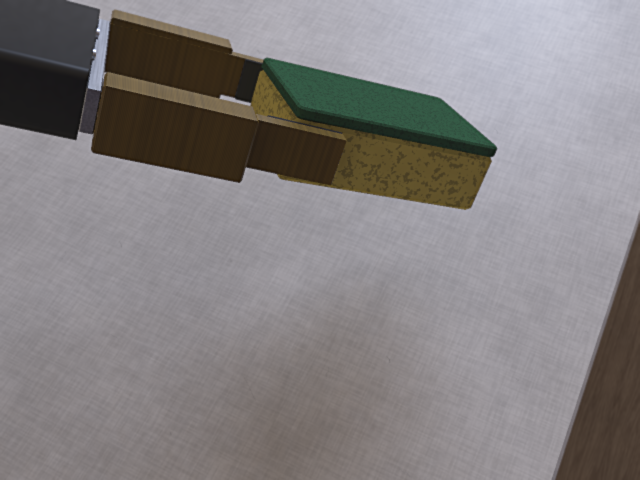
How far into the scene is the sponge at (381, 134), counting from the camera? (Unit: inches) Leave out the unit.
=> 14.4
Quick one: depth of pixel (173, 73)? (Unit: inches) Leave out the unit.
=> 16.2
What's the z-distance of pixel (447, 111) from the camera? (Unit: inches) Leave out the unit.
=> 16.6
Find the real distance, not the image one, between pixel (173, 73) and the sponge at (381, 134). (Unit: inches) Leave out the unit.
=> 4.9
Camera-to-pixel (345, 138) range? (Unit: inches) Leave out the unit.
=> 14.2
